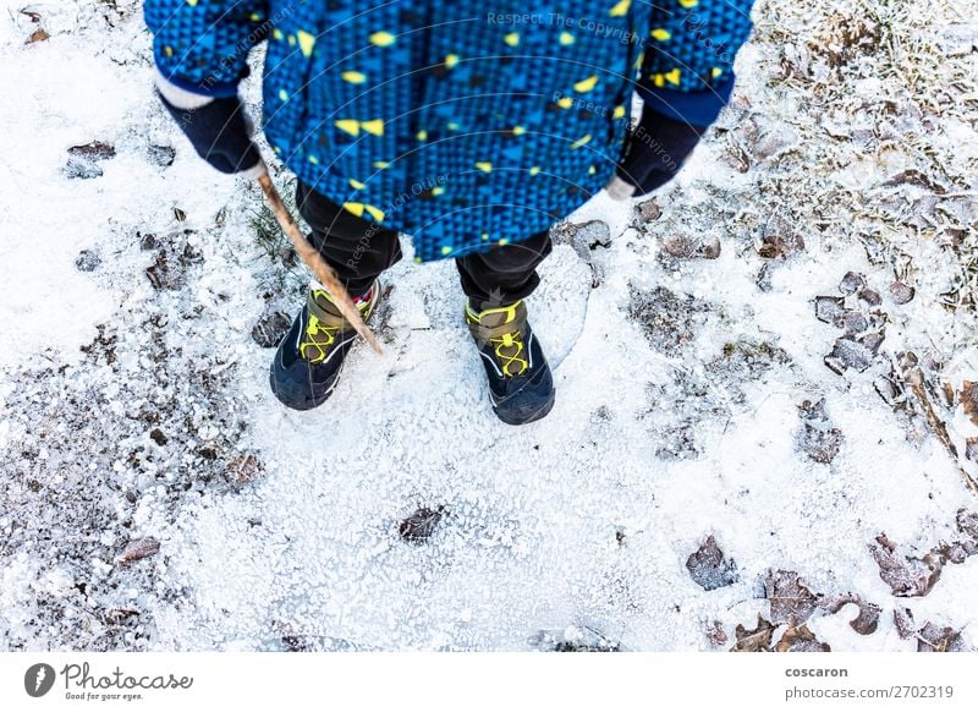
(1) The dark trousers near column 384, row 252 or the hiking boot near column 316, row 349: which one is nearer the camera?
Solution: The dark trousers.
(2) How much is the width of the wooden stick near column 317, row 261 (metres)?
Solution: About 0.018 m.
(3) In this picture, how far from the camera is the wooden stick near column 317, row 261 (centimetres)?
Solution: About 91.3 cm.
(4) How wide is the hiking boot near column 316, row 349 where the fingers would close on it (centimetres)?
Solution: About 7.6 cm.
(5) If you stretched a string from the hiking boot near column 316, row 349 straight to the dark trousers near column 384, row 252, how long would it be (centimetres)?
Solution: About 20.4 cm.
